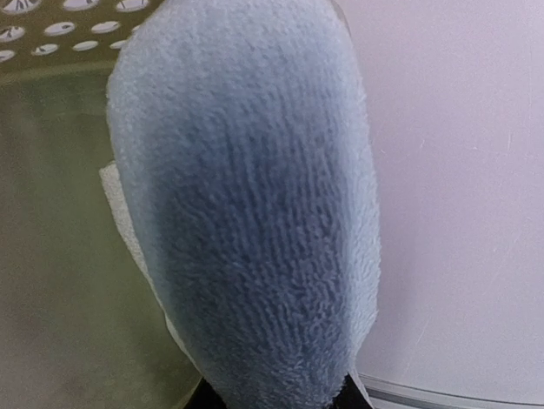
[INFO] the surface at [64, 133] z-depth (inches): 3.5
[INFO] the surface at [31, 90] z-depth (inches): 2.9
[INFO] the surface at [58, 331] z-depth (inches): 3.5
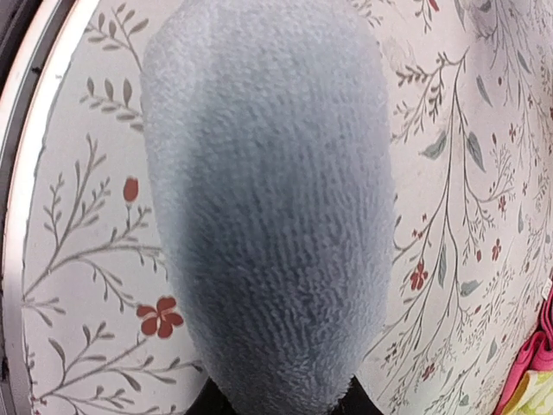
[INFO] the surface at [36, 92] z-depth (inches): 2.9
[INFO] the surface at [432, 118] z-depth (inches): 5.4
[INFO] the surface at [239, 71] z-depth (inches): 1.7
